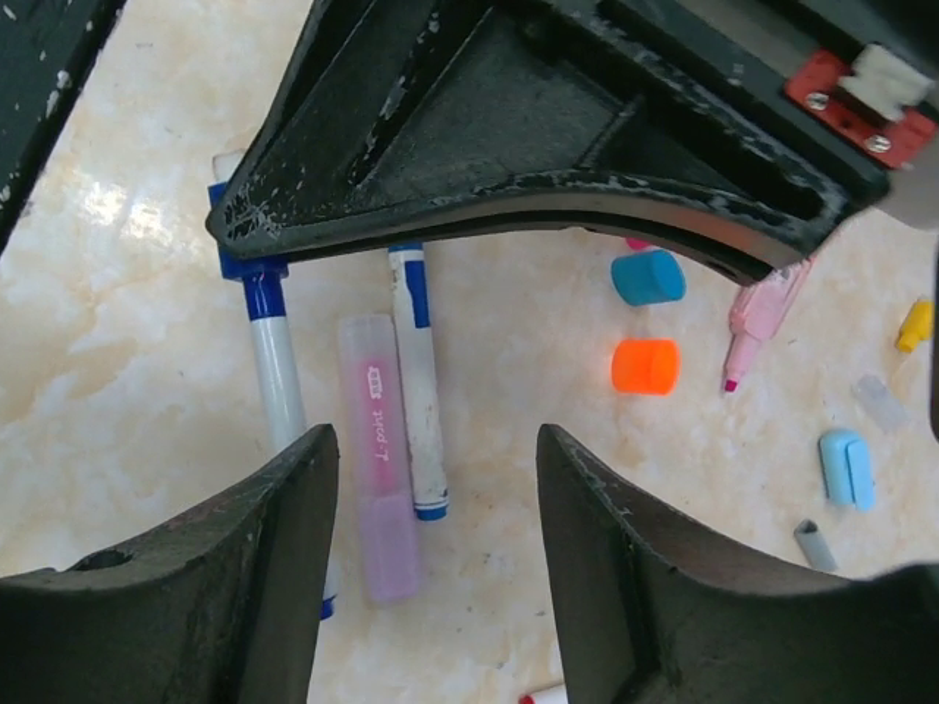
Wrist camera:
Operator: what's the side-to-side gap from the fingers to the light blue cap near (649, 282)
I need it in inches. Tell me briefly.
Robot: I'd say 3.7 inches to the right.
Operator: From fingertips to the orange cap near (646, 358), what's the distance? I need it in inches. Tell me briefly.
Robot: The gap is 6.8 inches.
